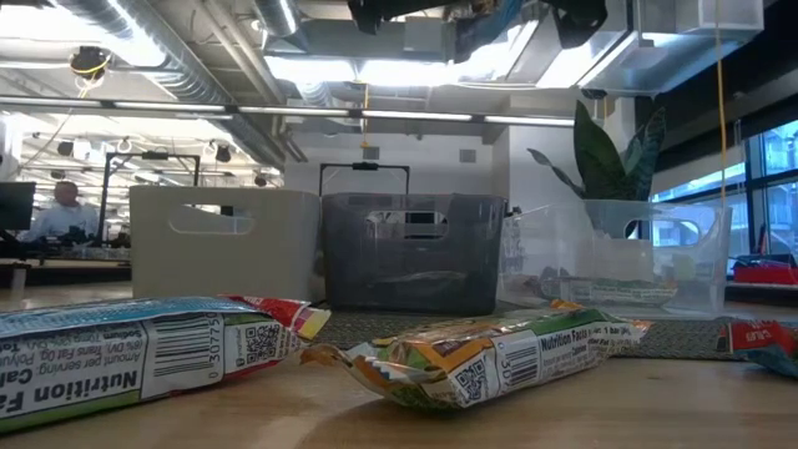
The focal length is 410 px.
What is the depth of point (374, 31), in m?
0.296
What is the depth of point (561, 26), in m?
0.311
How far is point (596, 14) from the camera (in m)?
0.279
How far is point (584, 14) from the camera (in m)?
0.307
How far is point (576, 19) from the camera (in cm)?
31.2
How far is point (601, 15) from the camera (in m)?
0.279
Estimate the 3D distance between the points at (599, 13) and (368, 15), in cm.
15.8
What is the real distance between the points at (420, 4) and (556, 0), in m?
0.134
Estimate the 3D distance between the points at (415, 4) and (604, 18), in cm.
13.7
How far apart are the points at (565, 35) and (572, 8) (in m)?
0.022
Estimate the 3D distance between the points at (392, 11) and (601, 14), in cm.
14.7
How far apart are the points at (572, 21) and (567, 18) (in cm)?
0.5
